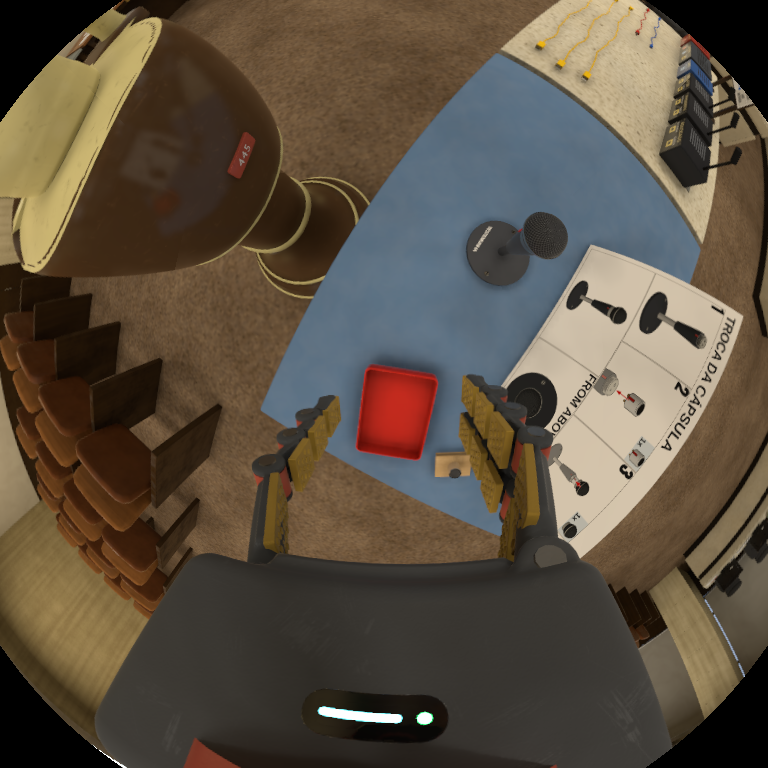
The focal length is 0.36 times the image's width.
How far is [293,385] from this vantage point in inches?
19.69

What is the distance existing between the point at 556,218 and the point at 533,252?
0.05 m

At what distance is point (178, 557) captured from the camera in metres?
2.25

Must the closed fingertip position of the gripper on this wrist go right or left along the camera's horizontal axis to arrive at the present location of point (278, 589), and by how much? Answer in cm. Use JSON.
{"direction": "left", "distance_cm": 2.9}

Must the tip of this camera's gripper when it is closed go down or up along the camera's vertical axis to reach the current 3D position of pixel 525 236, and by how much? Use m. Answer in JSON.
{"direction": "up", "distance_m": 0.174}

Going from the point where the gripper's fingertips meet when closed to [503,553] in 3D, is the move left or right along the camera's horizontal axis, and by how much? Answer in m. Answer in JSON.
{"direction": "right", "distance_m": 0.031}

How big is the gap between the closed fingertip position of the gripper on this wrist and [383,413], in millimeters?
333

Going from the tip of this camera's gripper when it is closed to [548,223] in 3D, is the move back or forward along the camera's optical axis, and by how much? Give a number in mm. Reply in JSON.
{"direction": "forward", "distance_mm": 44}

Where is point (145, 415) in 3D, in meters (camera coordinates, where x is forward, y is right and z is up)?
(1.430, -1.644, -0.217)

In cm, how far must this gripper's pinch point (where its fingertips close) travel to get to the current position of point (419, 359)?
30.9

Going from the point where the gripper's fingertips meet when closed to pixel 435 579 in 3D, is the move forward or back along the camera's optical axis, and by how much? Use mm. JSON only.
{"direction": "back", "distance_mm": 123}

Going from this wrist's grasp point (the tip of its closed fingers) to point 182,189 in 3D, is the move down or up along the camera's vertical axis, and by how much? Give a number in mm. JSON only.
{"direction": "up", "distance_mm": 227}

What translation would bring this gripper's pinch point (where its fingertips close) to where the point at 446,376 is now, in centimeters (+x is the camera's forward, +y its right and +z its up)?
(30.4, 9.7, 3.4)

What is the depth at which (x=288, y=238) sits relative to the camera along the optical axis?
25.76 inches

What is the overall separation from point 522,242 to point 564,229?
2.25 inches

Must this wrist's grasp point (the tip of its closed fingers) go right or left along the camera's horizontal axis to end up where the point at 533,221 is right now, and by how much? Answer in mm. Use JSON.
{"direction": "right", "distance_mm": 142}

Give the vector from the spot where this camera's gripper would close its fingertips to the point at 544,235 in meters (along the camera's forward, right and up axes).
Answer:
(0.050, 0.149, 0.167)

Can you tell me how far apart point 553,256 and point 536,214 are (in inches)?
1.88

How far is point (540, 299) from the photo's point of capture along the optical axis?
41.3 centimetres

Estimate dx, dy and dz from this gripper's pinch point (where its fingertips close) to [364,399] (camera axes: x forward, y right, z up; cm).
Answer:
(32.0, -4.4, -0.6)
